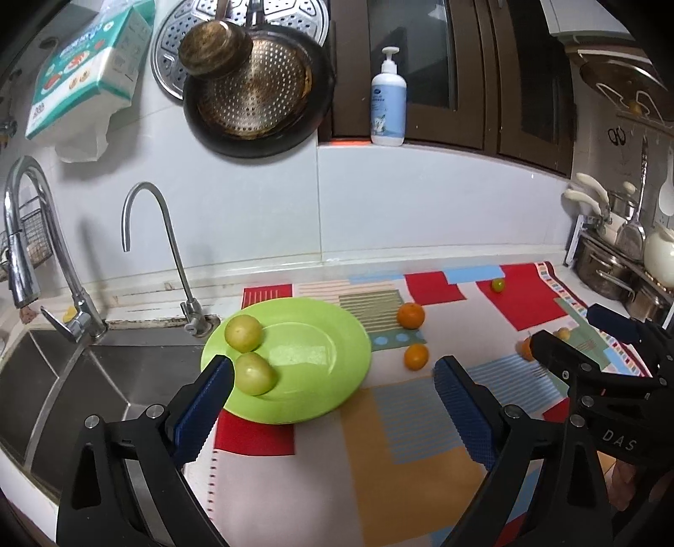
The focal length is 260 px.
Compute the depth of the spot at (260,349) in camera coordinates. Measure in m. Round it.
Approximately 0.33 m.

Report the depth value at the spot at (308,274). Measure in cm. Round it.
Roughly 46 cm.

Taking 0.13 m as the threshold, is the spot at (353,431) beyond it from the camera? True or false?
true

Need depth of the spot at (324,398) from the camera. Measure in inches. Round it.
The spot at (324,398) sits about 10 in away.

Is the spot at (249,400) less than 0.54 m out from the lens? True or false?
true

